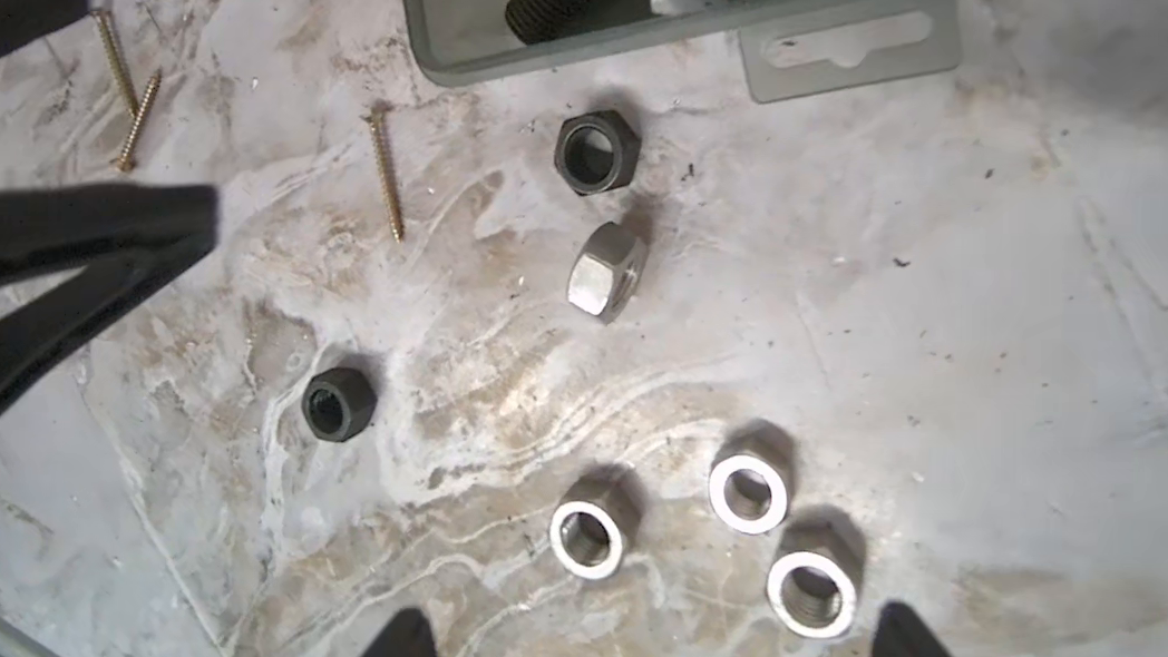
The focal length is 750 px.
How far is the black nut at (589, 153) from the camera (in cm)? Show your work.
Physical size: about 2.5 cm
Opposite edges: (555, 161), (639, 142)
Apparent size = sqrt((639 - 555)^2 + (161 - 142)^2) = 86 px
Depth = focal length * physical size / apparent size = 750 * 2.5 / 86 = 21.8 cm
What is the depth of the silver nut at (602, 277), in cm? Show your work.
Physical size: about 2.3 cm
Opposite edges: (585, 311), (628, 230)
Apparent size = sqrt((628 - 585)^2 + (311 - 230)^2) = 92 px
Depth = focal length * physical size / apparent size = 750 * 2.3 / 92 = 18.7 cm
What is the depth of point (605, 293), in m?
0.20
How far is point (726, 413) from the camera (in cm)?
21.5
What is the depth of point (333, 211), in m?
0.25
